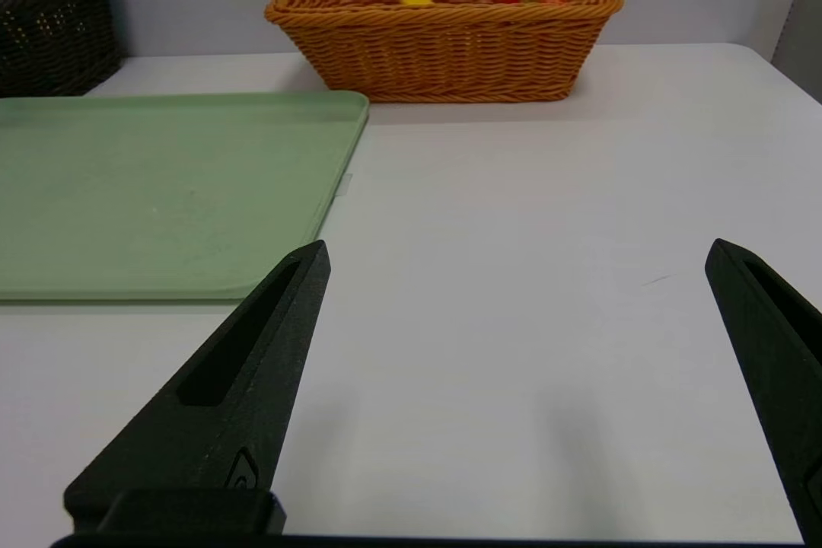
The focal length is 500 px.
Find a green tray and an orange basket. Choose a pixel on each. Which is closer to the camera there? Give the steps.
Green tray: at (156, 195), depth ≈ 34.7 cm
Orange basket: at (467, 52), depth ≈ 40.7 cm
Depths: 34.7 < 40.7
Closer to the camera: green tray
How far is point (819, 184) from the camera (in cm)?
33.4
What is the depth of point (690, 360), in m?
0.227
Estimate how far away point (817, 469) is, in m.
0.077
